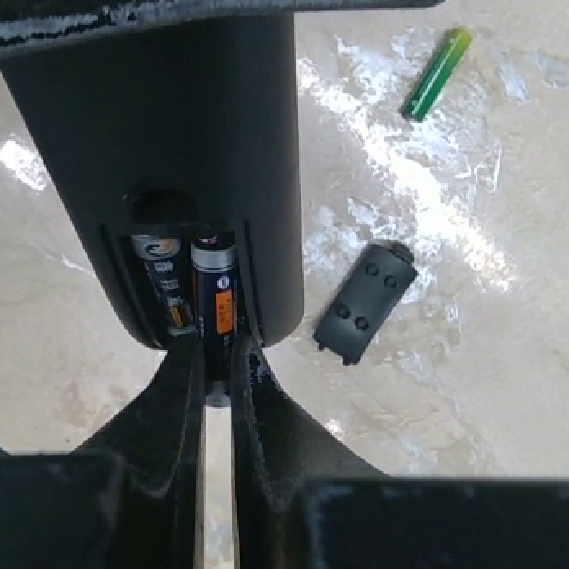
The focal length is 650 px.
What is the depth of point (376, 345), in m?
0.325
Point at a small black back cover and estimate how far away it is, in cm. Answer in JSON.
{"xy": [363, 301], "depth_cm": 31.6}
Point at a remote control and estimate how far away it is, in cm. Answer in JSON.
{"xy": [179, 146], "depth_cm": 10.0}
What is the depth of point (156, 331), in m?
0.148
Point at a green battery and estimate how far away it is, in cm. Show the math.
Pixel: (435, 72)
Edge pixels: (409, 120), (463, 29)
Apparent span = √((463 − 409)² + (120 − 29)²) = 106 px
Real span ≈ 4.5 cm
Distance from the camera = focal length × real span / apparent span = 650 × 4.5 / 106 = 27.6 cm
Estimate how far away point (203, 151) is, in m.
0.102
